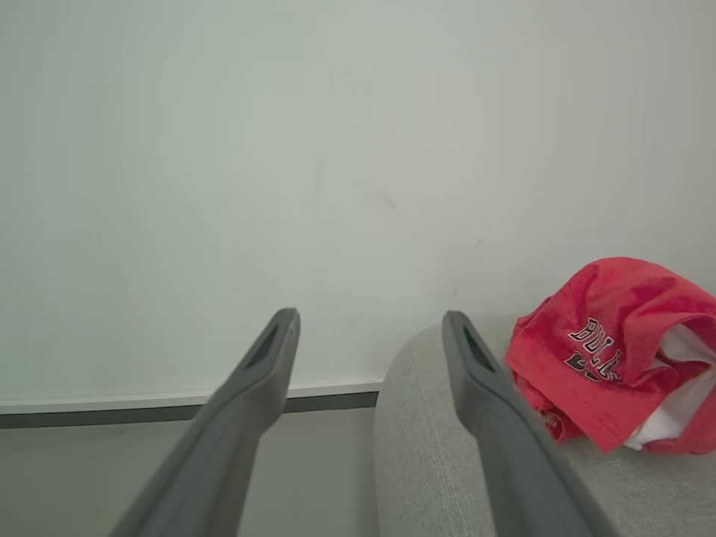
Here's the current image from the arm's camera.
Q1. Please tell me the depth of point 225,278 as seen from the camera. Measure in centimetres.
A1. 62.5 cm.

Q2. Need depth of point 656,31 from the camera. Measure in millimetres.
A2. 499 mm.

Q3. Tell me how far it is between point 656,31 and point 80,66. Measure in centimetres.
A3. 79.5 cm.

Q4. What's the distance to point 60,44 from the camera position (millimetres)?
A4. 496 mm.

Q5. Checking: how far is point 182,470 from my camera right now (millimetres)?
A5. 58 mm.

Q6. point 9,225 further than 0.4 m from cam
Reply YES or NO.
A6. YES.

